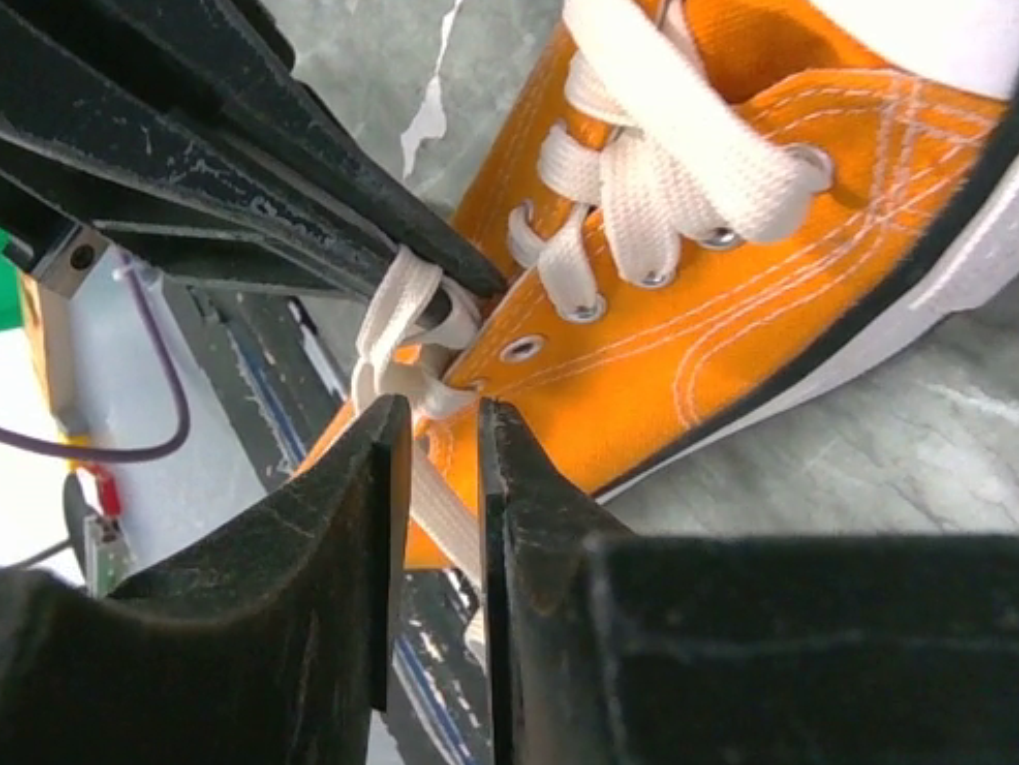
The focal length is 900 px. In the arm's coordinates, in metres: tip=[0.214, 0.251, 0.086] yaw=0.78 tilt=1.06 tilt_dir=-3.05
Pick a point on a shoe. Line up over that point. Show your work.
Shoe: at (765, 228)
Going straight down, the gripper lands at: (615, 368)
Error right in the picture ~ 0.041 m
Error up in the picture ~ 0.034 m
Picture right, in the arm's axes = (cos(yaw), sin(yaw)) = (cos(0.78), sin(0.78)) = (0.711, 0.703)
Picture up, in the arm's axes = (-sin(yaw), cos(yaw)) = (-0.703, 0.711)
Move = error right * picture right + error up * picture up = 0.041 * (0.711, 0.703) + 0.034 * (-0.703, 0.711) = (0.005, 0.053) m
Target = tip + move = (0.214, 0.251) + (0.005, 0.053) = (0.219, 0.304) m
Length of the move = sqrt(0.005**2 + 0.053**2) = 0.053 m
Already lined up (within 0.02 m)? 0.053 >= 0.02, so no
